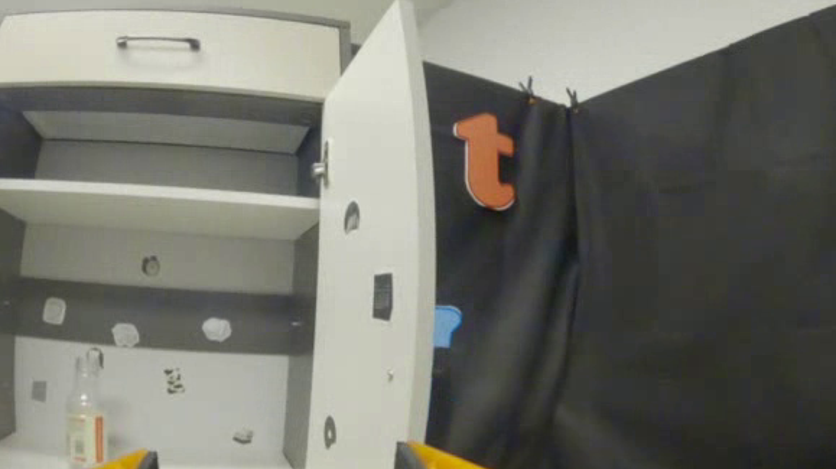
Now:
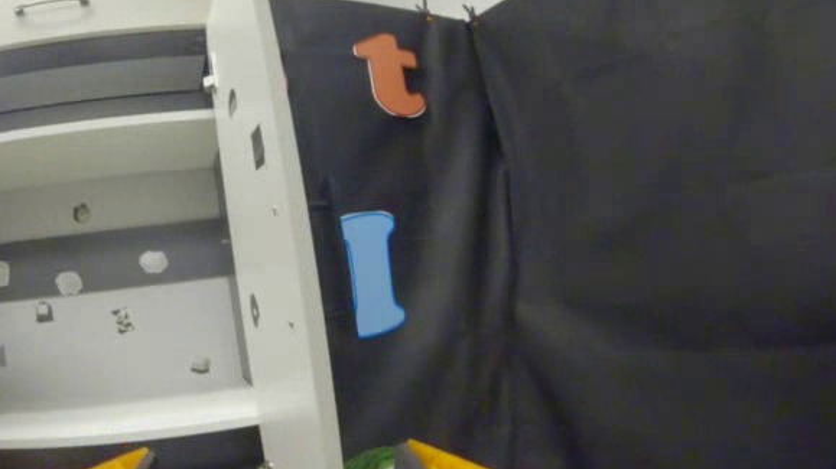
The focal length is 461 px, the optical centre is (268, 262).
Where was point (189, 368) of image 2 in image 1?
[232, 437]
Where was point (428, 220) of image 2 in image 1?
[493, 319]
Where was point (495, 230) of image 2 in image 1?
[555, 332]
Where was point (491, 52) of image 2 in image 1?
[587, 147]
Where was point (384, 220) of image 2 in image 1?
[453, 315]
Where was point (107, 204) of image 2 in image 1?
[178, 261]
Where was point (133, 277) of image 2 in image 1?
[193, 341]
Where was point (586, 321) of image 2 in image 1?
[621, 435]
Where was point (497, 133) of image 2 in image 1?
[576, 232]
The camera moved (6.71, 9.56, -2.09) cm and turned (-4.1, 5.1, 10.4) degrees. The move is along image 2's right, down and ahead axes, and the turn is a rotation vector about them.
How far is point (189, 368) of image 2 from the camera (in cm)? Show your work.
Match in image 1: (232, 437)
Lens distortion: too large to triangulate
Depth ≈ 84.0 cm
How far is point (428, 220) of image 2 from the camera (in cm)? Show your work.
Match in image 1: (493, 319)
Lens distortion: too large to triangulate
Depth ≈ 107.4 cm
